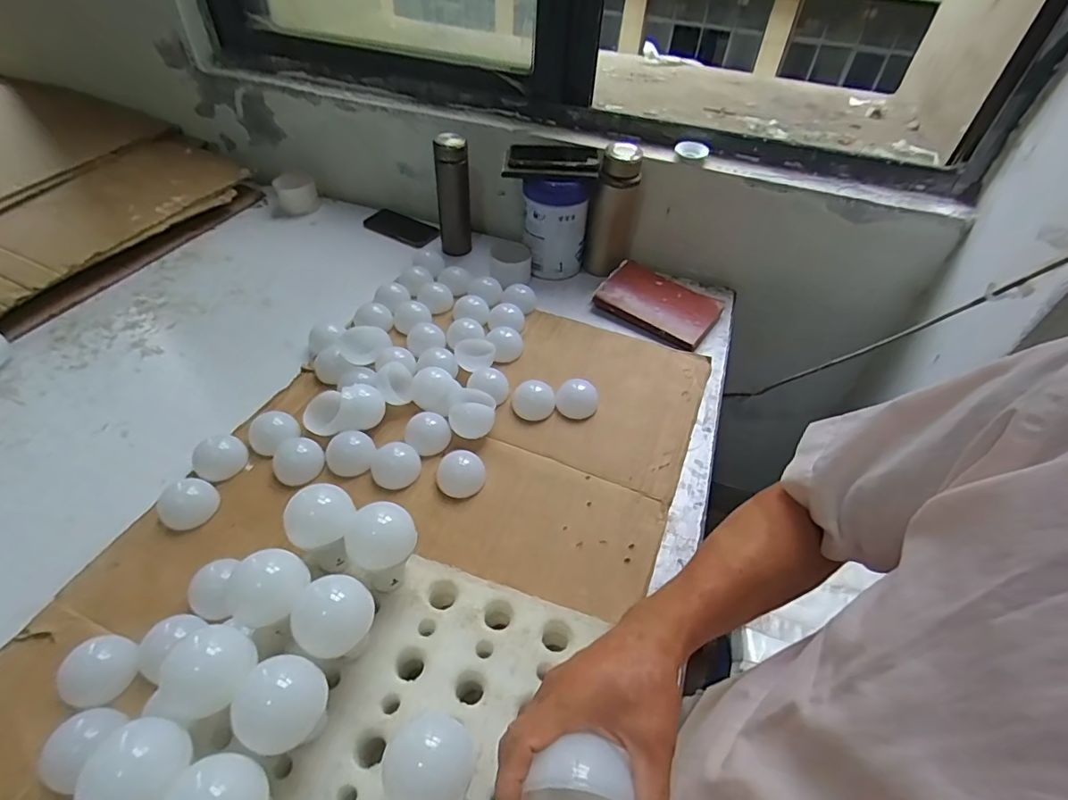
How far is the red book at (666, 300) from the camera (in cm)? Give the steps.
Endpoints: (602, 281), (710, 330)
Physical span ≈ 22.4 cm
Span in the image = √((710 − 602)² + (330 − 281)²) = 119 px
Focal length ≈ 530 px
Depth = focal length × physical span ÷ span in the image = 530 × 22.4 ÷ 119 = 99.8 cm
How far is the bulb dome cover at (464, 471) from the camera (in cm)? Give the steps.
Endpoints: (436, 474), (486, 474)
Physical span ≈ 6.8 cm
Span in the image = 486 − 436 = 50 px
Depth = focal length × physical span ÷ span in the image = 530 × 6.8 ÷ 50 = 72.1 cm
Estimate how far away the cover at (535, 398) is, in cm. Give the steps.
Endpoints: (510, 401), (555, 401)
Physical span ≈ 6.8 cm
Span in the image = 555 − 510 = 45 px
Depth = focal length × physical span ÷ span in the image = 530 × 6.8 ÷ 45 = 80.1 cm
